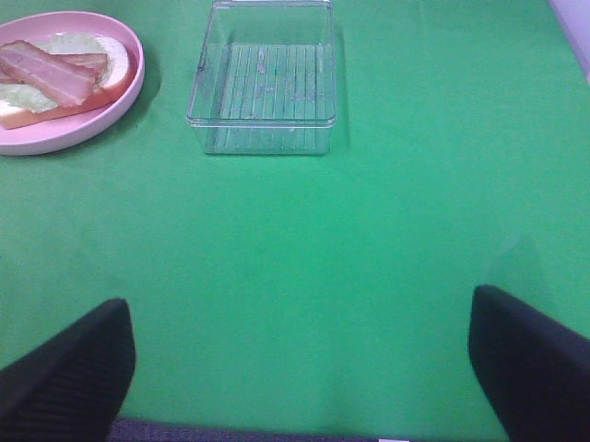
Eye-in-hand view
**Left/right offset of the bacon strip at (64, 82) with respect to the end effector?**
left by 22.1 cm

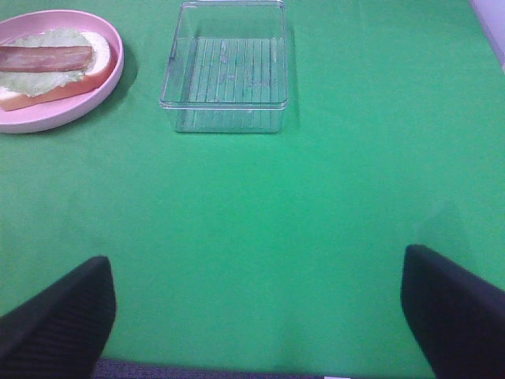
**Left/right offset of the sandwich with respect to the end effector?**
left by 22.0 cm

